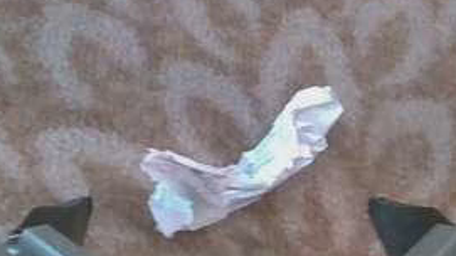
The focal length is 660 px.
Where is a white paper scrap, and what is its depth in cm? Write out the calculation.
Position in the image: (194, 196)
Edge pixels: (151, 198), (331, 127)
Apparent span = sqrt((331 - 151)**2 + (198 - 127)**2) = 193 px
Actual span ~ 7.2 cm
Depth = focal length * actual span / apparent span = 660 * 7.2 / 193 = 24.6 cm
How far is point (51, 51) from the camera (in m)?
0.261
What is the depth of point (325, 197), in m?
0.250
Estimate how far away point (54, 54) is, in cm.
26.0
